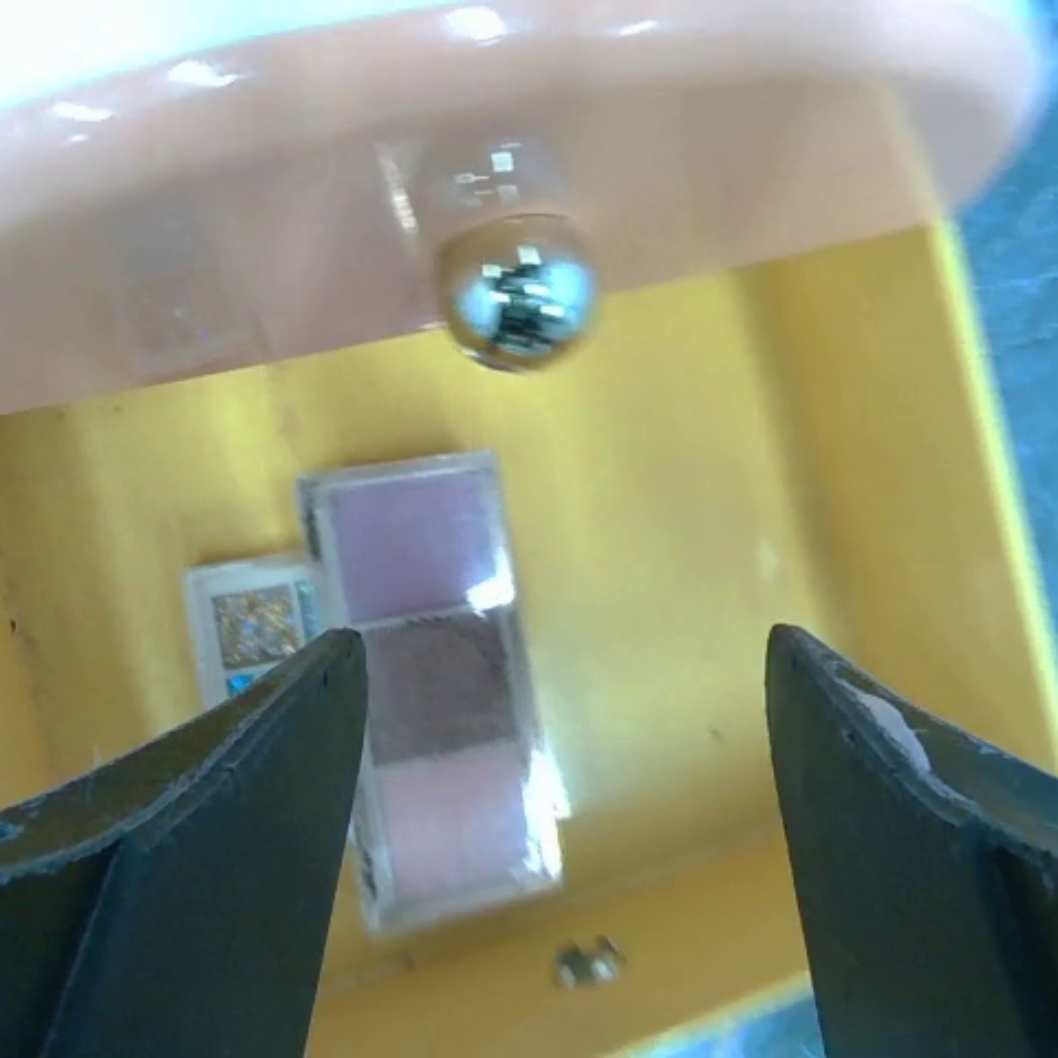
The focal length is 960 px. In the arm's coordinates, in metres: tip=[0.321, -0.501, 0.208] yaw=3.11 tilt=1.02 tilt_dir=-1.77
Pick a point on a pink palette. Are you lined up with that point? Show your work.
Pink palette: pixel (437, 671)
Spot straight below the gripper: (482, 648)
Gap right in the image ≈ -0.010 m
Gap up in the image ≈ -0.004 m
Image right, in the arm's axes = (cos(yaw), sin(yaw)) = (cos(3.11), sin(3.11)) = (-1.000, 0.032)
Image up, in the arm's axes = (-sin(yaw), cos(yaw)) = (-0.032, -1.000)
Move = gap right × image right + gap up × image up = -0.010 × (-1.000, 0.032) + (-0.004) × (-0.032, -1.000) = (0.010, 0.004) m
Goal = tip + move = (0.321, -0.501) + (0.010, 0.004) = (0.331, -0.497) m
Length of the move = √(0.010² + 0.004²) = 0.011 m
Lined up (within 0.02 m)? 0.011 < 0.02, so yes
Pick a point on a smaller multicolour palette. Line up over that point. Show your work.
Smaller multicolour palette: pixel (254, 624)
Spot straight below the gripper: (482, 648)
Gap right in the image ≈ -0.051 m
Gap up in the image ≈ 0.006 m
Image right, in the arm's axes = (cos(yaw), sin(yaw)) = (cos(3.11), sin(3.11)) = (-1.000, 0.032)
Image up, in the arm's axes = (-sin(yaw), cos(yaw)) = (-0.032, -1.000)
Move = gap right × image right + gap up × image up = -0.051 × (-1.000, 0.032) + 0.006 × (-0.032, -1.000) = (0.051, -0.008) m
Goal = tip + move = (0.321, -0.501) + (0.051, -0.008) = (0.372, -0.509) m
Length of the move = √(0.051² + (-0.008)²) = 0.052 m
Lined up already (within 0.02 m)? 0.052 ≥ 0.02, so no
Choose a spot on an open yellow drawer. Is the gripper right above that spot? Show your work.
Open yellow drawer: pixel (860, 552)
Spot straight below the gripper: (482, 648)
Gap right in the image ≈ 0.100 m
Gap up in the image ≈ 0.024 m
Image right, in the arm's axes = (cos(yaw), sin(yaw)) = (cos(3.11), sin(3.11)) = (-1.000, 0.032)
Image up, in the arm's axes = (-sin(yaw), cos(yaw)) = (-0.032, -1.000)
Move = gap right × image right + gap up × image up = 0.100 × (-1.000, 0.032) + 0.024 × (-0.032, -1.000) = (-0.101, -0.021) m
Goal = tip + move = (0.321, -0.501) + (-0.101, -0.021) = (0.220, -0.522) m
Length of the move = √((-0.101)² + (-0.021)²) = 0.103 m
Lined up (within 0.02 m)? 0.103 ≥ 0.02, so no
